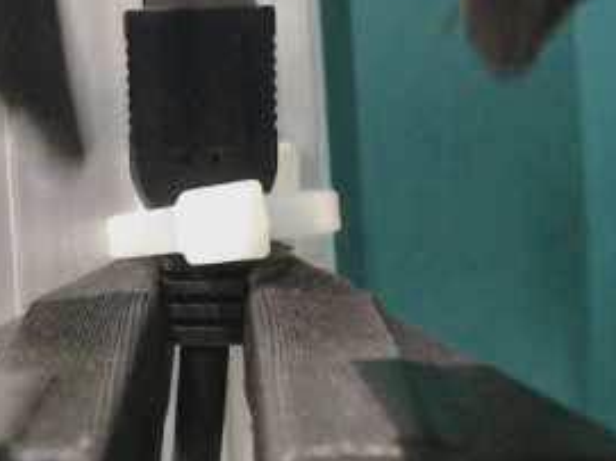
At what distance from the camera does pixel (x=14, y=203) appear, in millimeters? 203 mm
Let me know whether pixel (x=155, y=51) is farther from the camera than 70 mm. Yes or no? yes
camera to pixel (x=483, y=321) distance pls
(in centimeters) 22.3 cm
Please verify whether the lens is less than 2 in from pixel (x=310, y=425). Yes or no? no
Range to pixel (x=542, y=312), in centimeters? 22.4 cm
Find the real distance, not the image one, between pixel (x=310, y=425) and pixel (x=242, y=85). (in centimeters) 6.4 cm
